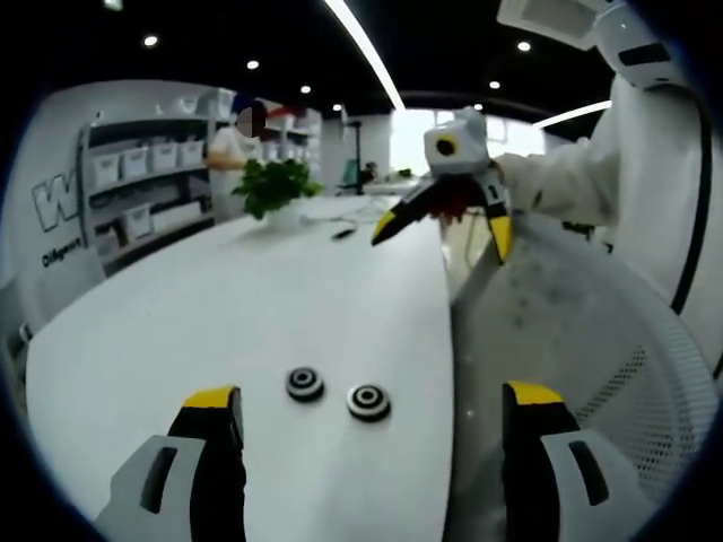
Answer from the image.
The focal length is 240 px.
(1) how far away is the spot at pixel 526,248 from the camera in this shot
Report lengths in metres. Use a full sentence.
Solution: The camera is separated from the spot at pixel 526,248 by 0.277 metres.
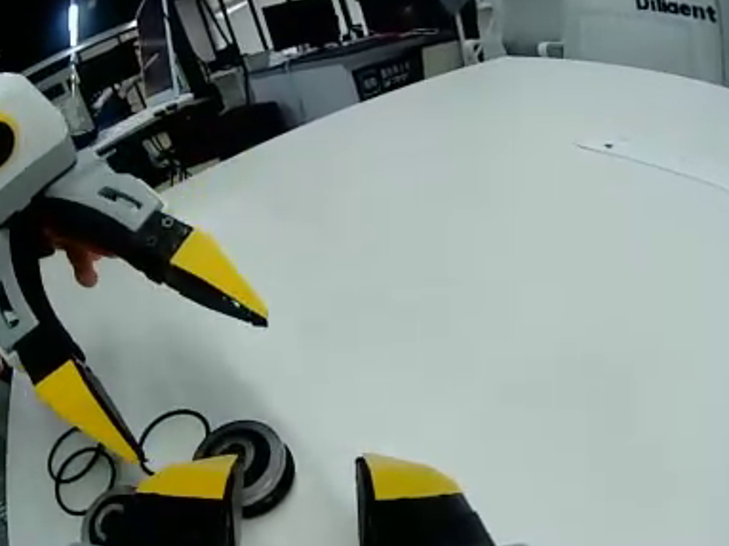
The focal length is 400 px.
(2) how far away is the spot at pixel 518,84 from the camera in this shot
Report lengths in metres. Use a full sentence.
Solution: The camera is separated from the spot at pixel 518,84 by 0.638 metres.
